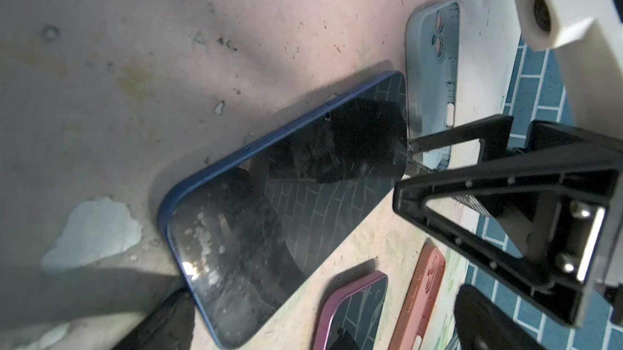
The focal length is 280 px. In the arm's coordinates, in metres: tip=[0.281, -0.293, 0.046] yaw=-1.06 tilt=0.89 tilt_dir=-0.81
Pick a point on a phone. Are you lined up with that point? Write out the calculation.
Phone: at (257, 217)
Spot straight below the gripper: (261, 258)
Offset right in the picture ≈ -0.001 m
Offset up in the picture ≈ 0.017 m
Picture right, in the arm's axes = (cos(yaw), sin(yaw)) = (cos(-1.06), sin(-1.06)) = (0.489, -0.872)
Picture up, in the arm's axes = (-sin(yaw), cos(yaw)) = (0.872, 0.489)
Move = offset right · picture right + offset up · picture up = -0.001 · (0.489, -0.872) + 0.017 · (0.872, 0.489) = (0.014, 0.009) m
New position = tip + move = (0.281, -0.293) + (0.014, 0.009) = (0.295, -0.284) m
Length of the move = √(0.014² + 0.009²) = 0.017 m
Lined up (within 0.02 m)? 0.017 < 0.02, so yes
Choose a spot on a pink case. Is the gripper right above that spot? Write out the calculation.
Pink case: at (348, 291)
Spot straight below the gripper: (261, 258)
Offset right in the picture ≈ 0.059 m
Offset up in the picture ≈ -0.055 m
Picture right, in the arm's axes = (cos(yaw), sin(yaw)) = (cos(-1.06), sin(-1.06)) = (0.489, -0.872)
Picture up, in the arm's axes = (-sin(yaw), cos(yaw)) = (0.872, 0.489)
Move = offset right · picture right + offset up · picture up = 0.059 · (0.489, -0.872) + (-0.055) · (0.872, 0.489) = (-0.019, -0.078) m
New position = tip + move = (0.281, -0.293) + (-0.019, -0.078) = (0.262, -0.371) m
Length of the move = √((-0.019)² + (-0.078)²) = 0.080 m
Lined up (within 0.02 m)? 0.080 ≥ 0.02, so no
